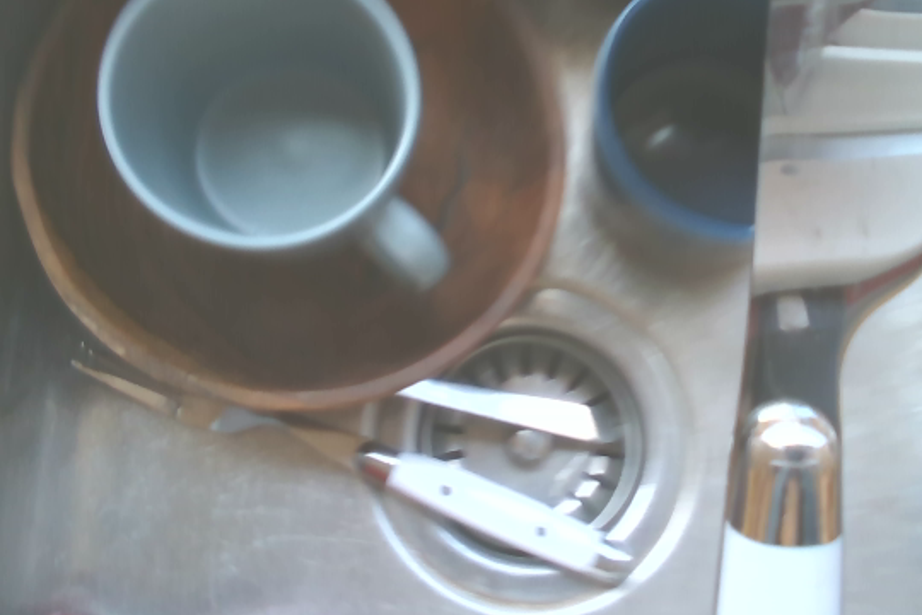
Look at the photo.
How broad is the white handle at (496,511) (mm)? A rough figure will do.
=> 17 mm.
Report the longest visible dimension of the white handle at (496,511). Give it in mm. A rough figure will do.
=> 83 mm.
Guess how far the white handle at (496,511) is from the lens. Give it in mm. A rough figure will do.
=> 357 mm.
